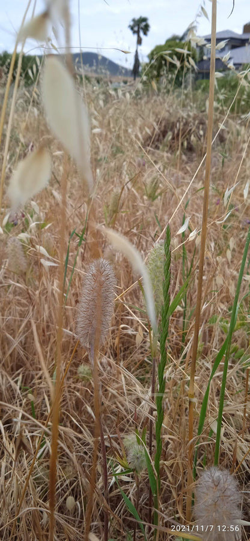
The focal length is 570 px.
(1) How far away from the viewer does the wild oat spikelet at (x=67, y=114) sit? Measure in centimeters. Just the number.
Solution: 9.7
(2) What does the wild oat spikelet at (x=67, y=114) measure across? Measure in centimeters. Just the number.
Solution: 0.7
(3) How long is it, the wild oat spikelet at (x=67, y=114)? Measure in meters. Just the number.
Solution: 0.024
